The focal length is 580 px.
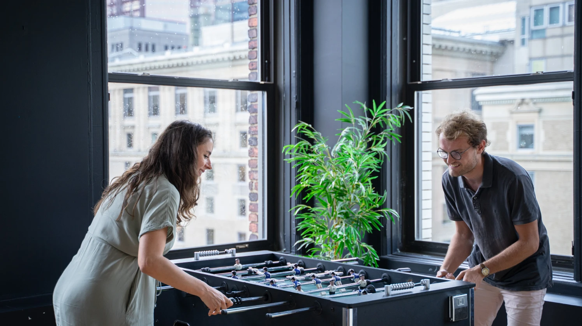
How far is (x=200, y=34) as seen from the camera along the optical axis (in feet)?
14.2

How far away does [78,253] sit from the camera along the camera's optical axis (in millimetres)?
2447

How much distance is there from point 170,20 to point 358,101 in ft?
4.93

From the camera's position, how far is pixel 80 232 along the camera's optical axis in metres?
3.42

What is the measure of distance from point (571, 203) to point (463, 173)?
4.36ft

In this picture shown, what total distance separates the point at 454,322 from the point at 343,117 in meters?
2.15

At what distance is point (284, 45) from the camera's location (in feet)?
15.1

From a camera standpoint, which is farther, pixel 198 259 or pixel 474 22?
pixel 474 22

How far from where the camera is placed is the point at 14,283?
3219mm

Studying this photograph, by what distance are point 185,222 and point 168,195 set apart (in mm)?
2067

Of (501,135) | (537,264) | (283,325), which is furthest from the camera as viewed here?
(501,135)

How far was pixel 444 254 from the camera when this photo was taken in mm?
4246

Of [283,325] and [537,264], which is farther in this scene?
[537,264]

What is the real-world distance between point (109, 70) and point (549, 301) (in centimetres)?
309

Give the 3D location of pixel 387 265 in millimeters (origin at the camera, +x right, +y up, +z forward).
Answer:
(716, -763, 4359)

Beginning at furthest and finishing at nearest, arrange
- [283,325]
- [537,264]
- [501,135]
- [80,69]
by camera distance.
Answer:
[501,135] > [80,69] > [537,264] > [283,325]

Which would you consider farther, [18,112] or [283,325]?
[18,112]

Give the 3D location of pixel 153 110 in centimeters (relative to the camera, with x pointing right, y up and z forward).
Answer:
(-97, 37, 413)

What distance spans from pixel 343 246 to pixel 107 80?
6.02ft

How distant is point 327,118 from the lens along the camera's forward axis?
4465 mm

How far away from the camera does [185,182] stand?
239cm

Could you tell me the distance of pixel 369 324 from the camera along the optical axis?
221 centimetres

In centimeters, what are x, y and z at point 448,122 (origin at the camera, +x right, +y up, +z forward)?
(77, 20, 287)
